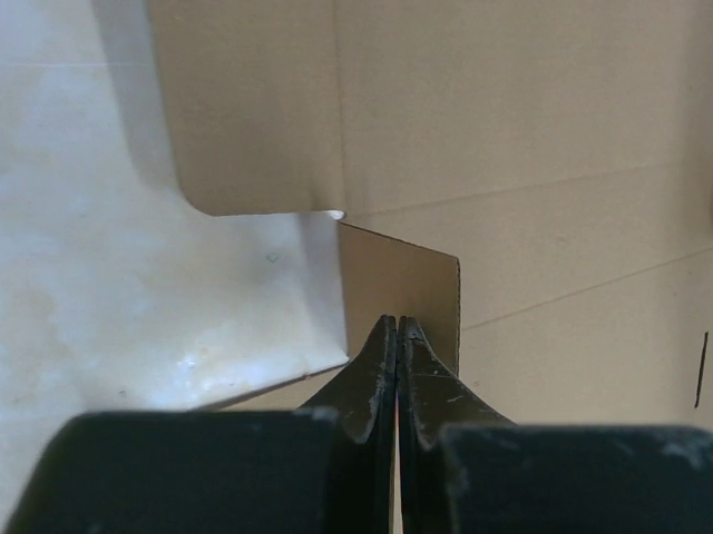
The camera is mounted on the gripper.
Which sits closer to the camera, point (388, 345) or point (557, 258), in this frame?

Point (388, 345)

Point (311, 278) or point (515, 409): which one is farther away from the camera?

Point (515, 409)

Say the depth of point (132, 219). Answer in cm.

Approximately 14.6 cm

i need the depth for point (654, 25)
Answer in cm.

Approximately 21.0 cm

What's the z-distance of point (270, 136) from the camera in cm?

Approximately 15.5 cm

